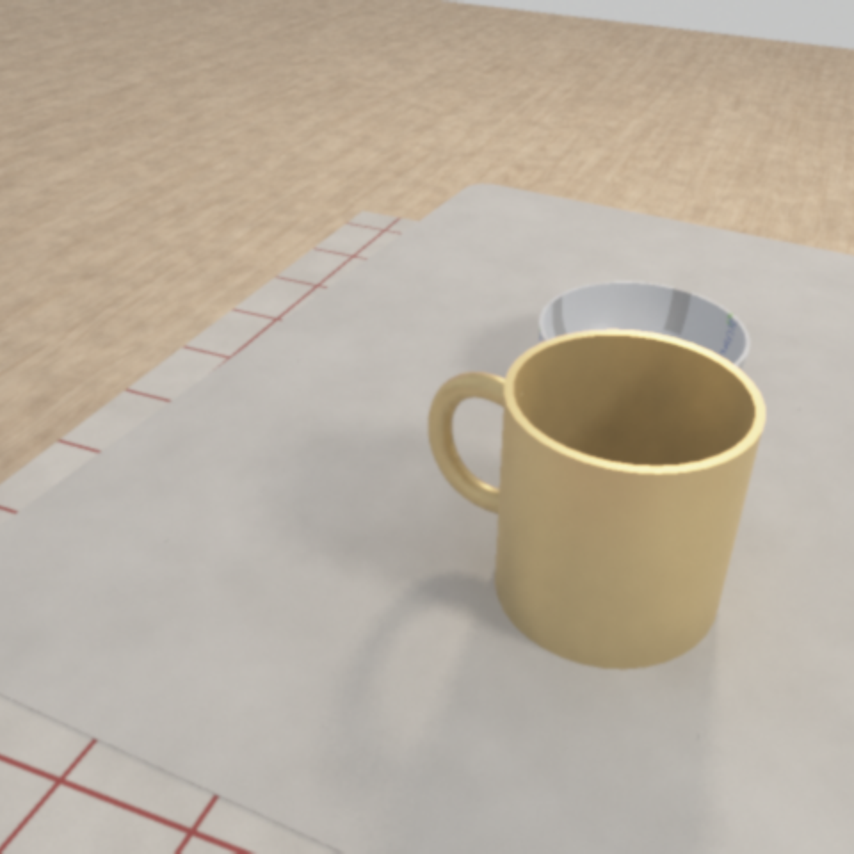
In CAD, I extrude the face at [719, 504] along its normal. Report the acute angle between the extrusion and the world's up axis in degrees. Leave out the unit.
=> 90
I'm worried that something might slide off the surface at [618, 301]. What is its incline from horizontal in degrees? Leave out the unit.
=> 79
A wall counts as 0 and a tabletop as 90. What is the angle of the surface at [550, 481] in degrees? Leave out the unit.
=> 0
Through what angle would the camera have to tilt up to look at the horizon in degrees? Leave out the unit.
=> 35
